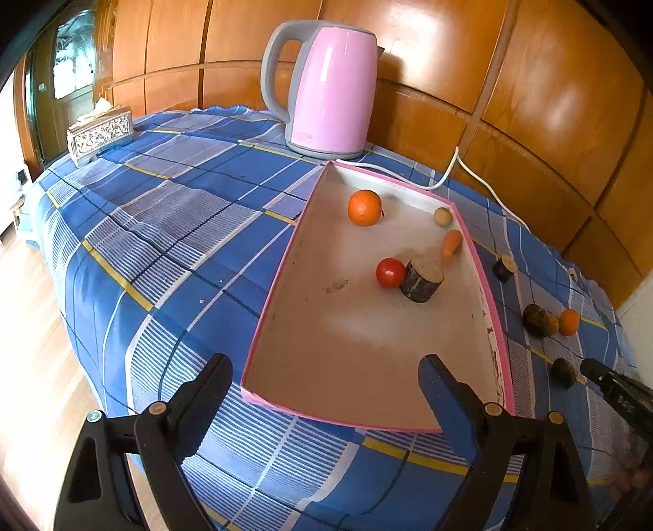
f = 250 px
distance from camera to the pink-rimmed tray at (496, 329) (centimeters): 17.8
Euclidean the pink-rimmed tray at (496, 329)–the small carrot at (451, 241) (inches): 4.9
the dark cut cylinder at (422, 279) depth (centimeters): 19.4
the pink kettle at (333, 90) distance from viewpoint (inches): 11.5
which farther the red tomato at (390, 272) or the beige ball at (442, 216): beige ball
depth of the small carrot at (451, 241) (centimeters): 26.4
